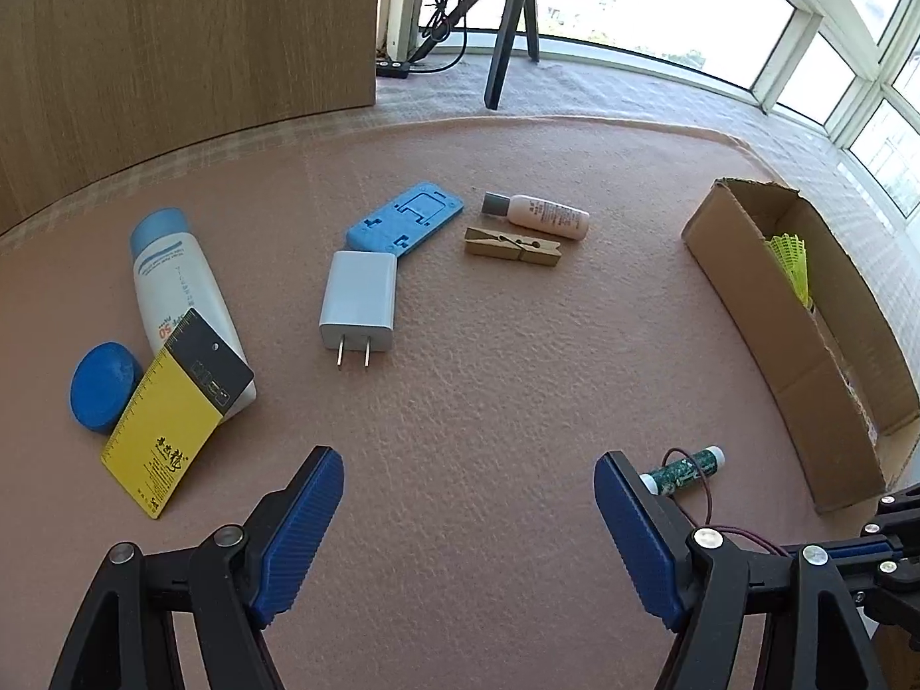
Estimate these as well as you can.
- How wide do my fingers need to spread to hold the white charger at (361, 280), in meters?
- 0.035 meters wide.
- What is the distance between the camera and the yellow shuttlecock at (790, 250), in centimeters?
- It's about 24.9 centimeters away.
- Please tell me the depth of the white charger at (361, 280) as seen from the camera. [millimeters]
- The depth is 196 millimeters.
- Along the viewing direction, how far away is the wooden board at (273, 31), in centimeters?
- I'd estimate 23.2 centimeters.
